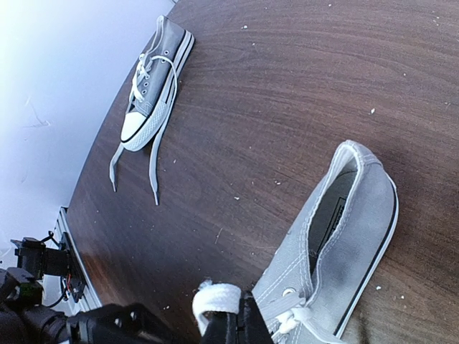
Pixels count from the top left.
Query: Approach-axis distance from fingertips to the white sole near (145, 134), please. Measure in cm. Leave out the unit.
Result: 28.5
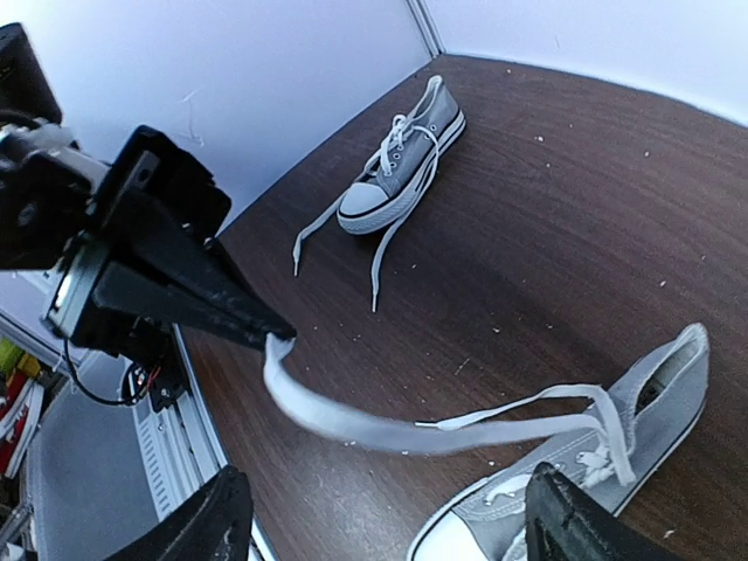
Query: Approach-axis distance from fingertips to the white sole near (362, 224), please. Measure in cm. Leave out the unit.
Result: 37.9
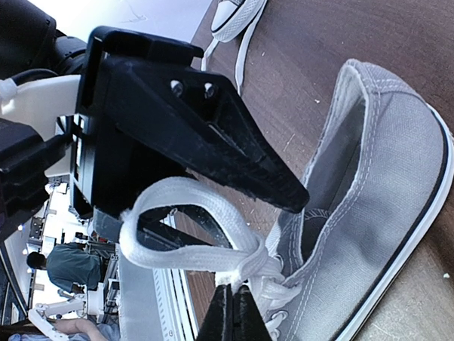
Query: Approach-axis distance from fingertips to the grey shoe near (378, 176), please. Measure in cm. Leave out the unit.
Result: 2.5
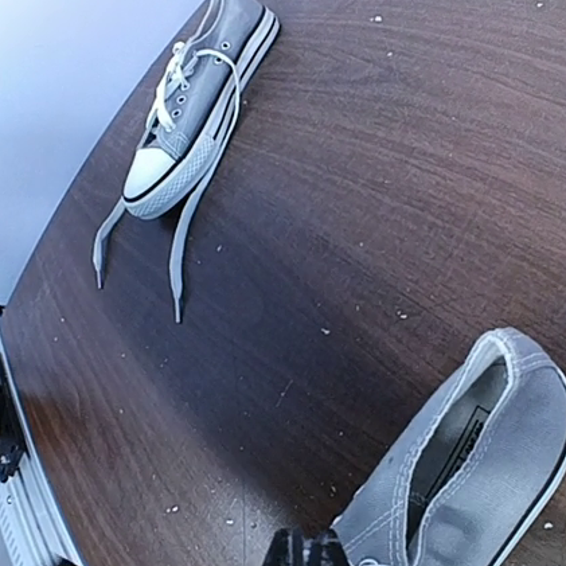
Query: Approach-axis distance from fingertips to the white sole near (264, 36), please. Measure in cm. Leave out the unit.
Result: 40.2
